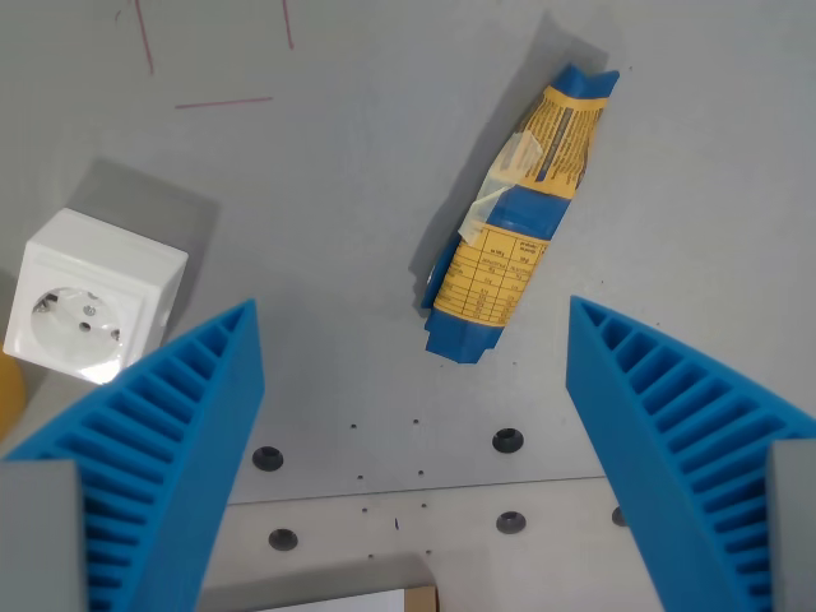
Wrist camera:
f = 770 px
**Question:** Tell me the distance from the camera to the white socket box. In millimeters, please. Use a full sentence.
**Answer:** From where the picture was taken, the white socket box is about 366 mm away.

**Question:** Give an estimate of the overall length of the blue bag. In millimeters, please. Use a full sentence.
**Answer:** From one end to the other, the blue bag is roughly 147 mm.

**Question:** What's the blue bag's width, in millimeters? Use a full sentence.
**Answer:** The breadth of the blue bag is about 41 mm.

